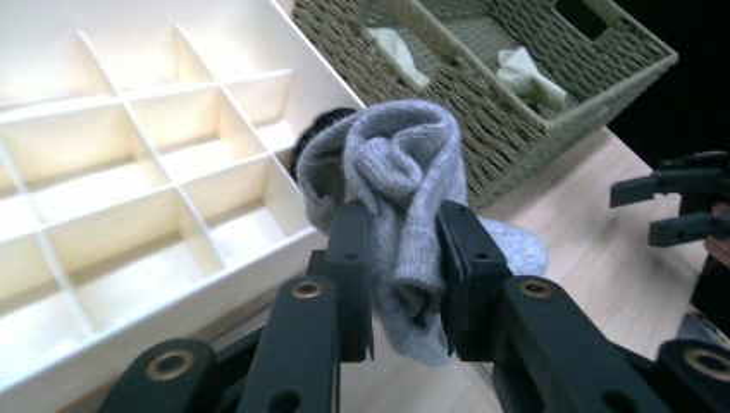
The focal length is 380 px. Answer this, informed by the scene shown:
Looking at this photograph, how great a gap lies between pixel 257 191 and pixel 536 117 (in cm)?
18.4

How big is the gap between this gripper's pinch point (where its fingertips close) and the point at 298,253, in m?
0.09

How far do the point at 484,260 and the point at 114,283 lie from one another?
8.08 inches

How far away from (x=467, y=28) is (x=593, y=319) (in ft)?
1.38

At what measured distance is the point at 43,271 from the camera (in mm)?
179

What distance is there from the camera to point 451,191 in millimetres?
100

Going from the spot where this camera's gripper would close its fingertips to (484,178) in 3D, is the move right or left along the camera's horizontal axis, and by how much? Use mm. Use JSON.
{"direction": "right", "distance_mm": 75}

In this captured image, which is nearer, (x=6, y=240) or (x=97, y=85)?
(x=6, y=240)

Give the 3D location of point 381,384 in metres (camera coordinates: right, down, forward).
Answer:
(0.009, 0.106, 0.223)

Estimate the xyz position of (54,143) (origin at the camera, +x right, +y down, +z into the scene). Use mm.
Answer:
(-169, -34, 201)

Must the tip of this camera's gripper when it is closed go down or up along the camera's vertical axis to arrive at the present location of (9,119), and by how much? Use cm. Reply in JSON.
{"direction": "up", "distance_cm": 4.9}

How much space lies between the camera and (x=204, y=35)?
10.93 inches

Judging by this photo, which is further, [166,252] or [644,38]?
[644,38]

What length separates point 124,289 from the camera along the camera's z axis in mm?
199

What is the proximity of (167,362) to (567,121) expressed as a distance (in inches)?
10.31

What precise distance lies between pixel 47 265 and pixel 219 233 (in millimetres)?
84

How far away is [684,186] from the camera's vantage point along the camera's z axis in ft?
1.18

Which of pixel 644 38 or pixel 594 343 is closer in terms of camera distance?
pixel 594 343

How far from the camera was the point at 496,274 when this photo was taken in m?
0.07

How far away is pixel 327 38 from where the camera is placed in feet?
1.10

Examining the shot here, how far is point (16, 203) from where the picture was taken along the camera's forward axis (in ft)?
0.66

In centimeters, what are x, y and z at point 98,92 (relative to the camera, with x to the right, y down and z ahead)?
(-17.8, -7.7, 24.7)

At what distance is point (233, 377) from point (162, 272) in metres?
0.17

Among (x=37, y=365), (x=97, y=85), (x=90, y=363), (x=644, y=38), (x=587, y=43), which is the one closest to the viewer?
(x=37, y=365)

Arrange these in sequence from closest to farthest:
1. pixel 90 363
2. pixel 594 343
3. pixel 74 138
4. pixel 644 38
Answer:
pixel 594 343
pixel 90 363
pixel 74 138
pixel 644 38

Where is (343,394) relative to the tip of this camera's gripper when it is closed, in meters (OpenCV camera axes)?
(-0.022, 0.100, 0.098)

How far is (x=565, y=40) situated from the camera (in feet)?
1.72
